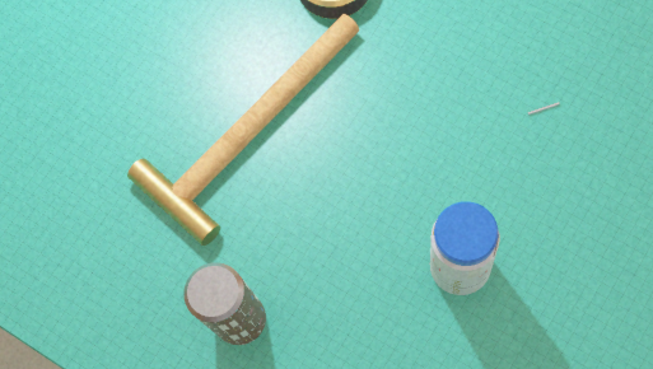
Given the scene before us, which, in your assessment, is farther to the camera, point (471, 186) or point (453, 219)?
point (471, 186)

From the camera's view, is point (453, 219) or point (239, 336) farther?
point (239, 336)

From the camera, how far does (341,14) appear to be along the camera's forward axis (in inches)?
41.05

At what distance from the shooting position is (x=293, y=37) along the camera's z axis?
41.42 inches

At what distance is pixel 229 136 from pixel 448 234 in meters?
0.28

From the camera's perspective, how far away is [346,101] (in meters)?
1.02

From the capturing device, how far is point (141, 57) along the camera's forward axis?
1061 millimetres

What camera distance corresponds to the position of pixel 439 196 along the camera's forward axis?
97.9 centimetres

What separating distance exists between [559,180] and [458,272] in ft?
0.62

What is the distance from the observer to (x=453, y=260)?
825 millimetres

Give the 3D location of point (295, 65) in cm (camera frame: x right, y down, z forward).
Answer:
(-3.2, -12.5, 101.4)

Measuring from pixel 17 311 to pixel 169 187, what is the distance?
199 millimetres

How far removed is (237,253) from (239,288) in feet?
0.50

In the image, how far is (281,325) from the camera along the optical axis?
0.95m

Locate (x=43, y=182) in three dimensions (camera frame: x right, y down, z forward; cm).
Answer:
(-29.8, -0.2, 102.4)

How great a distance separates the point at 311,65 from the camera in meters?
1.01
